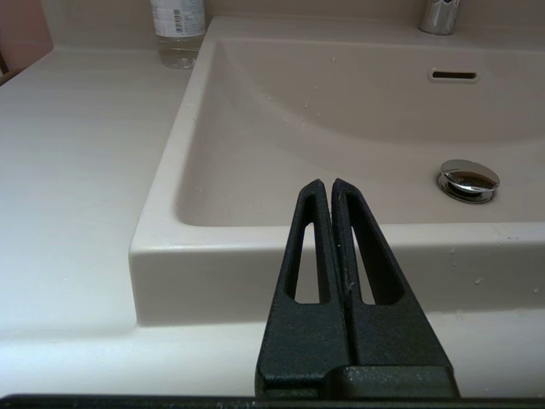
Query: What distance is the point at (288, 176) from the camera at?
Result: ~14.7in
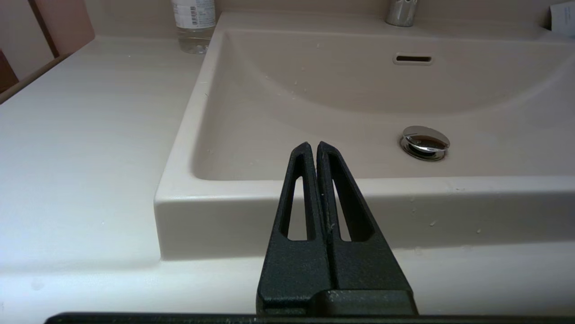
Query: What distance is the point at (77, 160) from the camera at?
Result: ~10.7in
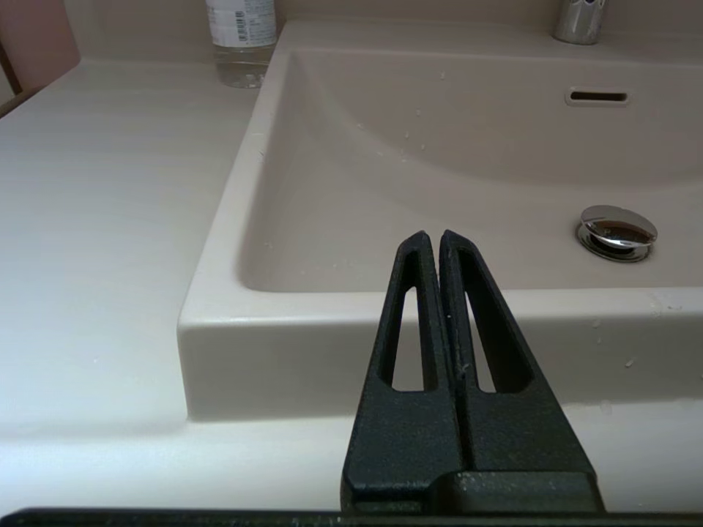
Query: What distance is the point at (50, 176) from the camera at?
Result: ~14.2in
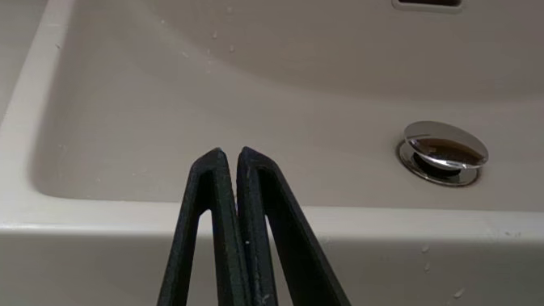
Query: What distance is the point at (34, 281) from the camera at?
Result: ~6.4in
